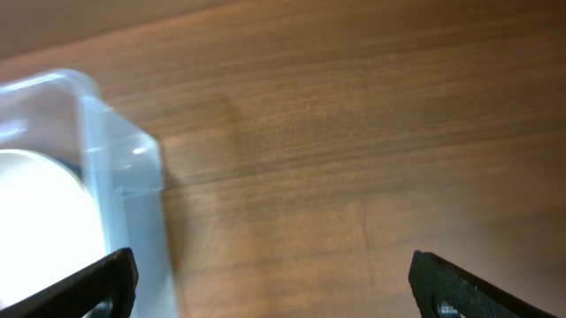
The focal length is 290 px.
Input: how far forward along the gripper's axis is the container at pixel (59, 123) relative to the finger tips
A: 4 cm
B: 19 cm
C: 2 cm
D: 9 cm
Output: B
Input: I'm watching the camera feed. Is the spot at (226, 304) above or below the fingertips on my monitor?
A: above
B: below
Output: B
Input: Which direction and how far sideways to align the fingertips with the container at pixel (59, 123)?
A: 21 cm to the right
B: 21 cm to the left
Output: B
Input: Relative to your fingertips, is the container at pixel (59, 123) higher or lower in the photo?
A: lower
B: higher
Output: B
